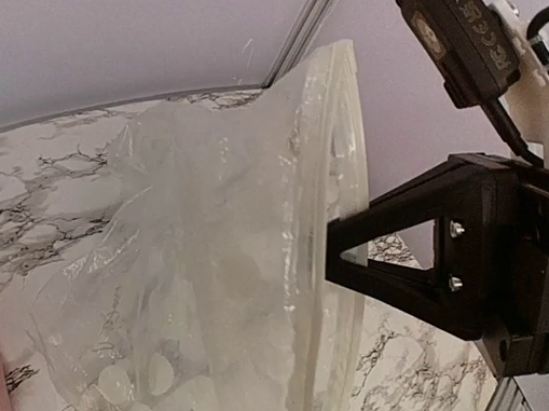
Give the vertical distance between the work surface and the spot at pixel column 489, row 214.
Relative to the work surface, the height of the spot at pixel column 489, row 214 is 301 millimeters.
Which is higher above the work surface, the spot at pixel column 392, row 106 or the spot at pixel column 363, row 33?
Of the spot at pixel column 392, row 106 and the spot at pixel column 363, row 33, the spot at pixel column 363, row 33 is higher.
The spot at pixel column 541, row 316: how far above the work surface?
Relative to the work surface, the height of the spot at pixel column 541, row 316 is 302 millimeters.
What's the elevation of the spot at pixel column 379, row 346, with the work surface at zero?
The spot at pixel column 379, row 346 is 0 millimeters above the work surface.
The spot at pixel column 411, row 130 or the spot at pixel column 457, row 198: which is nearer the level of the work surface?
The one that's lower is the spot at pixel column 411, row 130.
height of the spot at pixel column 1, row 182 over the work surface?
Relative to the work surface, the height of the spot at pixel column 1, row 182 is 0 millimeters.
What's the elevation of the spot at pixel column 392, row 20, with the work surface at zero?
Relative to the work surface, the height of the spot at pixel column 392, row 20 is 254 millimeters.
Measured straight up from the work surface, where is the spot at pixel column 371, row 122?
Relative to the work surface, the height of the spot at pixel column 371, row 122 is 84 millimeters.
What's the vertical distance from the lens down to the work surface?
The camera is 345 millimeters above the work surface.
